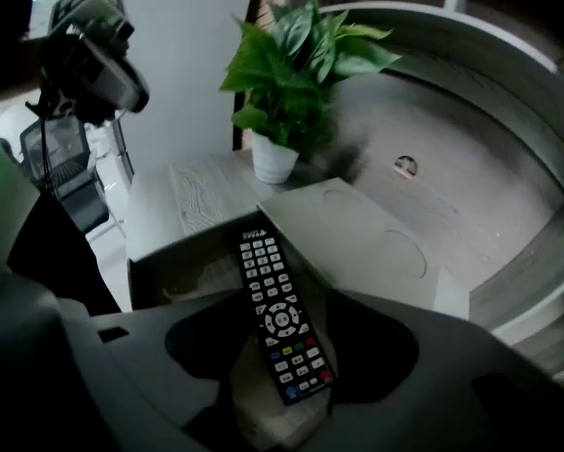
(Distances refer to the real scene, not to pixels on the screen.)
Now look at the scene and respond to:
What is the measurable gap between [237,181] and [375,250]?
0.279m

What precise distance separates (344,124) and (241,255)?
37.5 centimetres

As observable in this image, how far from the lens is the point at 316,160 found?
421 mm

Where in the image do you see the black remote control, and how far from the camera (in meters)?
(277,313), 0.129 meters

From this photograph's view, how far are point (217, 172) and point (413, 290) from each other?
40.3cm

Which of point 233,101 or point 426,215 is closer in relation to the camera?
point 426,215

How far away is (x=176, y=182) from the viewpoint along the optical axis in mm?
276

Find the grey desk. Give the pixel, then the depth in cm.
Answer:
[189,196], 25.3 cm

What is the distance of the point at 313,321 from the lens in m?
0.135

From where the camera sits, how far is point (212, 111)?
0.539 meters

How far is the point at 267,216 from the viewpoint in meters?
0.181

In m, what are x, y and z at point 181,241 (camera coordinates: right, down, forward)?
(-0.111, 0.018, 0.150)

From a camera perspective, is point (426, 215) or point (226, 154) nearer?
point (426, 215)

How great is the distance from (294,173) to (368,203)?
0.199 m

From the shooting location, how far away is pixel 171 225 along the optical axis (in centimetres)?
20.4

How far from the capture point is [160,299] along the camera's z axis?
0.132 metres

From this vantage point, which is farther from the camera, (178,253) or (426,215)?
(426,215)

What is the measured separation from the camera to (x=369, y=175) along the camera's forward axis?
31.3cm

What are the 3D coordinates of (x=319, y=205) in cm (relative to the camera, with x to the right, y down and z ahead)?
(5.3, -2.9, 20.8)

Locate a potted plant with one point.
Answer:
[298,59]

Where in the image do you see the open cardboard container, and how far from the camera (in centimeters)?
(170,263), 14.9 centimeters
